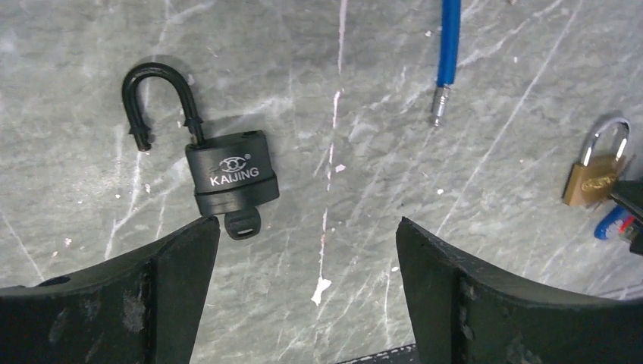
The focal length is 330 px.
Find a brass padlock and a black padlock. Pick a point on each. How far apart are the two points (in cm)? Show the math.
Brass padlock: at (594, 170), depth ≈ 35.7 cm
Black padlock: at (228, 158), depth ≈ 21.3 cm
Offset in the image plane ≈ 36.2 cm
Depth offset = 35.7 - 21.3 = 14.4 cm
Distance = sqrt(offset in the image plane^2 + depth offset^2) = sqrt(36.2^2 + 14.4^2) = 39.0 cm
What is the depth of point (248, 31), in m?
0.207
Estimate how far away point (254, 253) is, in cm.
28.3
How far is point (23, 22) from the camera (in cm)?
17.2
